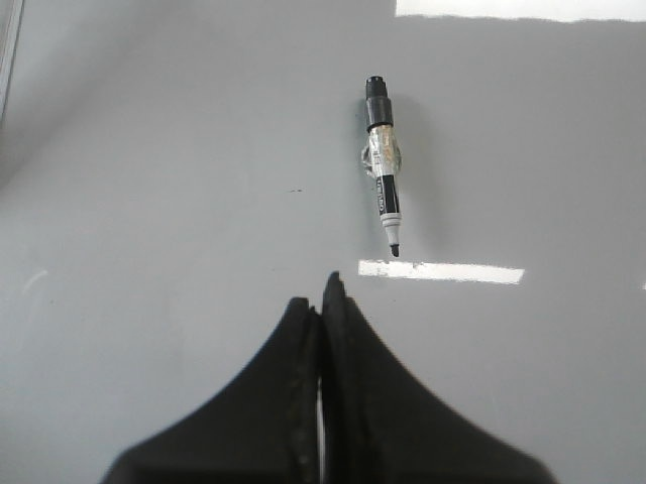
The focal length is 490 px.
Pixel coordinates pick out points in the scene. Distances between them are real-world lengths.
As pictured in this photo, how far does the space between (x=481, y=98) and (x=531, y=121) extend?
0.138 ft

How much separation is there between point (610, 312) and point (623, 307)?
0.035 feet

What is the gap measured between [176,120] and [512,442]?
341 mm

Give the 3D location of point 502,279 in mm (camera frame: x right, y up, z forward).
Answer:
(131, -44, 367)

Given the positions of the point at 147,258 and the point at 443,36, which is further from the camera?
the point at 443,36

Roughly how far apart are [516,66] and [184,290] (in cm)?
31.1

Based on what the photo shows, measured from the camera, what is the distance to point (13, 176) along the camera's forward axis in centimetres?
37.9

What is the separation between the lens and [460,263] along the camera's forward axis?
1.209 feet

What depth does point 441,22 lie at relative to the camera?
15.82 inches

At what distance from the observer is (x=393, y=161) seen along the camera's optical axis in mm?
357

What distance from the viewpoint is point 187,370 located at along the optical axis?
0.355 meters

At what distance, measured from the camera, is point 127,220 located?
0.374m

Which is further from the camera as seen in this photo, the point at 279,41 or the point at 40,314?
the point at 279,41

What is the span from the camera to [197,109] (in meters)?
0.390

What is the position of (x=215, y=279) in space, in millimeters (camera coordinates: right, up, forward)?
(-80, -45, 366)

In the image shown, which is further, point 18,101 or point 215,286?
point 18,101

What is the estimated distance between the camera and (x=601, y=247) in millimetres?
370

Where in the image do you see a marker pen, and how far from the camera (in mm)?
(383, 171), 352 mm
